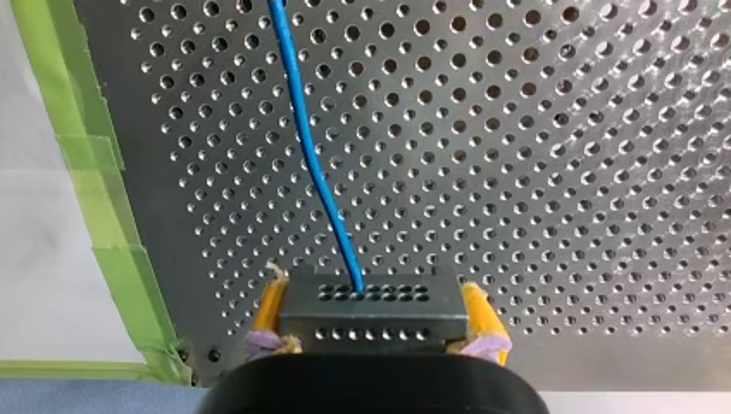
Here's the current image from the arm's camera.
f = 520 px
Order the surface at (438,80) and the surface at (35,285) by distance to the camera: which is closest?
the surface at (438,80)
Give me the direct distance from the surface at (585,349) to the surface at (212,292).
approx. 11.7in
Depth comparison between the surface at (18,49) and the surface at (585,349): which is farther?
the surface at (585,349)
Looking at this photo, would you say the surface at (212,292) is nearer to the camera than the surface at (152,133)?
no
